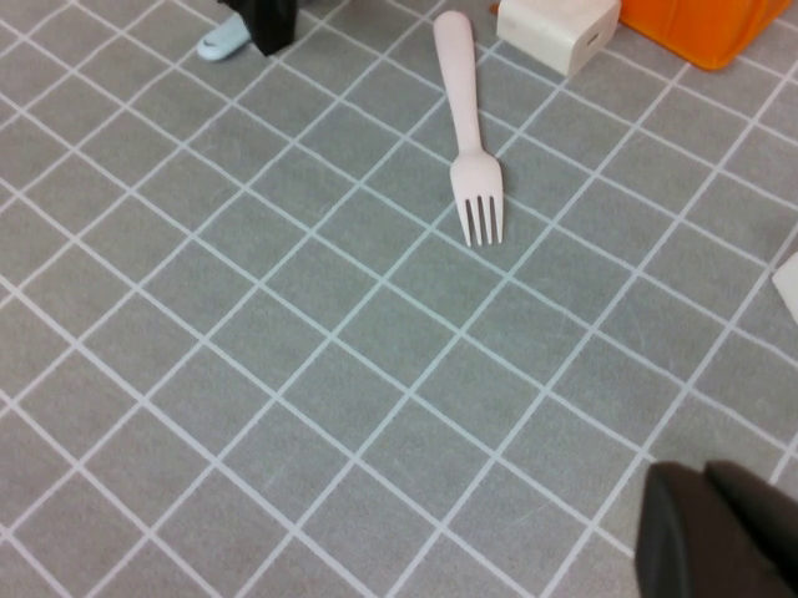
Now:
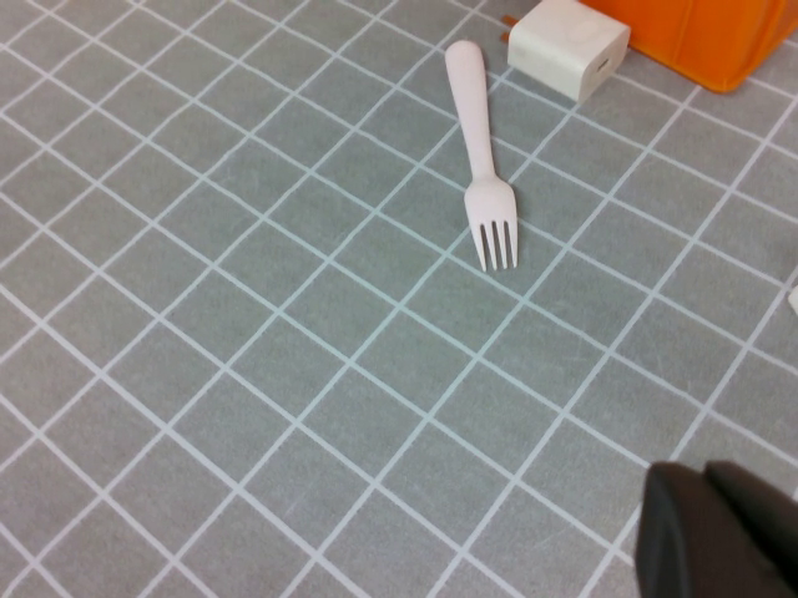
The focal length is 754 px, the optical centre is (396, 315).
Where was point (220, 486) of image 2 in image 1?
[197, 459]
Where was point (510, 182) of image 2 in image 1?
[497, 157]
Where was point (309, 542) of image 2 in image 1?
[288, 516]
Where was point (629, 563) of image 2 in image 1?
[608, 541]
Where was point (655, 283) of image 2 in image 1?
[639, 261]
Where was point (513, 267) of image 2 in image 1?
[498, 243]
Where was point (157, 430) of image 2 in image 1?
[134, 402]
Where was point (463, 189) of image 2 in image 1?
[449, 163]
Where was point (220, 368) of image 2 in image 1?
[198, 340]
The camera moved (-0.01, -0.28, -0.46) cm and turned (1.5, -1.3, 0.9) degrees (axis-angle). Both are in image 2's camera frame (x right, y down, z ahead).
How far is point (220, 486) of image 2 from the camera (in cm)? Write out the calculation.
Match in image 1: (197, 459)
Lens distortion: small
Without the rotation = (197, 459) rotated by (-1.5, 1.3, -0.9) degrees = (217, 482)
Disparity in y = 482 − 486 = -4 px, too small to triangulate
Depth by eye ≈ 35.0 cm
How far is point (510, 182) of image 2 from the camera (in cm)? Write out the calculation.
Match in image 1: (497, 157)
Lens distortion: small
Without the rotation = (497, 157) rotated by (-1.5, 1.3, -0.9) degrees = (512, 175)
Disparity in y = 175 − 182 = -7 px, too small to triangulate
Depth by eye ≈ 42.0 cm
